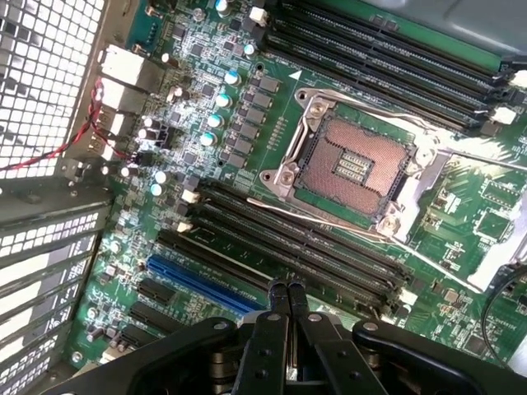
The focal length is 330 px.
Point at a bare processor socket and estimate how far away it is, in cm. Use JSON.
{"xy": [350, 164], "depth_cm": 20.2}
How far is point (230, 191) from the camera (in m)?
0.212
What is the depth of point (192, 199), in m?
0.203
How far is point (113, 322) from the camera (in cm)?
24.6
